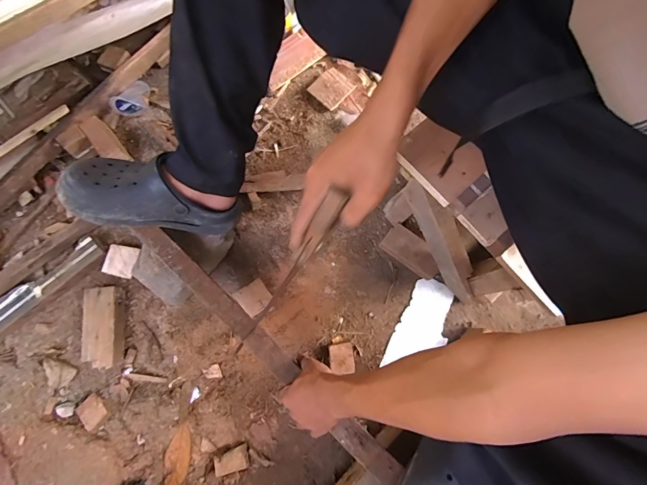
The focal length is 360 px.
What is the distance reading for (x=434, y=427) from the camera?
289 mm

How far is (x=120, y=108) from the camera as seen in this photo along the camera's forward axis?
0.761m

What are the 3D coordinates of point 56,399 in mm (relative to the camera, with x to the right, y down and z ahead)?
(-486, 288, 651)

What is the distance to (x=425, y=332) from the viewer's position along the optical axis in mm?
699

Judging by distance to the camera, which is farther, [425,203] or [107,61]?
[107,61]

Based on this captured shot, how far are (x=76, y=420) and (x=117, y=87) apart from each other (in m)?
0.667

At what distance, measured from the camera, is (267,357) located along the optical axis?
547mm

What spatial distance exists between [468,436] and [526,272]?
27.0 centimetres

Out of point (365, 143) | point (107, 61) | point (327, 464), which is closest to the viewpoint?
point (365, 143)

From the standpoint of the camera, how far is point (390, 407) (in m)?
0.324

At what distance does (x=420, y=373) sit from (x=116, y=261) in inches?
24.14

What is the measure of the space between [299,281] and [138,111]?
51.7 cm

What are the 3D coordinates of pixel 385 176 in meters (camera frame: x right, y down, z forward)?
(0.055, -0.059, 0.318)

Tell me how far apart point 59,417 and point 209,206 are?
477 millimetres

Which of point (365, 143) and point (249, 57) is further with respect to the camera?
point (249, 57)

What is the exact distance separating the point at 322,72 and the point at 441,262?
0.501 m

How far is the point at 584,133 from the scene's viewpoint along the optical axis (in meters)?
0.269

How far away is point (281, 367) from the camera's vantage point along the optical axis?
1.784 ft

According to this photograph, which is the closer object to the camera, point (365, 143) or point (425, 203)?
point (365, 143)

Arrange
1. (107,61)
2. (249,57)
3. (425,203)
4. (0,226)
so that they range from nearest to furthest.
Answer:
(249,57) < (425,203) < (0,226) < (107,61)

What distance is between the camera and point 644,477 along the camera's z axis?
8.58 inches

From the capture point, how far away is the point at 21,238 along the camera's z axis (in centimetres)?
71.9

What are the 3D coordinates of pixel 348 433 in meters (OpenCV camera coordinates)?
(0.036, 0.278, 0.520)
